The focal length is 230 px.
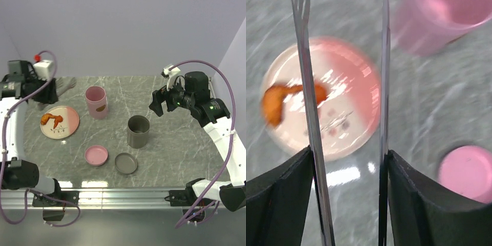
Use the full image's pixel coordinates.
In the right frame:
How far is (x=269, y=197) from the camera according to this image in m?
0.08

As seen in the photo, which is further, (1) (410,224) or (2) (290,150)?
(2) (290,150)

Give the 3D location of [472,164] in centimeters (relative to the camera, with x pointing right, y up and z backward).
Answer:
(19.3, -7.6, -43.7)

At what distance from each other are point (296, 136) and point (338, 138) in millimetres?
75

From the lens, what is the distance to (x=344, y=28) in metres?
0.41

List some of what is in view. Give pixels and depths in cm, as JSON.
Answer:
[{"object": "round pink-and-cream plate", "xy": [348, 130], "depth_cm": 41.3}]

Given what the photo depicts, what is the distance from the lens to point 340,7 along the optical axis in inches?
15.88

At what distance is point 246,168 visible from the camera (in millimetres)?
412

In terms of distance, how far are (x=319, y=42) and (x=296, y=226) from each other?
348mm

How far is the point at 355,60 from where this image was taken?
40.2cm

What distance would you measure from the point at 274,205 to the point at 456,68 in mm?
418

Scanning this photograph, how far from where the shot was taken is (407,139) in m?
0.43

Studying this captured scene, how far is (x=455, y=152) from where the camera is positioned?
430 millimetres

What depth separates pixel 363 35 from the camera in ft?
1.34

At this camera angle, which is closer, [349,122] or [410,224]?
[410,224]

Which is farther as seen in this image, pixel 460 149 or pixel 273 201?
pixel 460 149

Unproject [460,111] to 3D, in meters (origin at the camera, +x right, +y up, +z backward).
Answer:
(0.169, 0.022, -0.435)

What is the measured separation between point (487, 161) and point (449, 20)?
264 mm
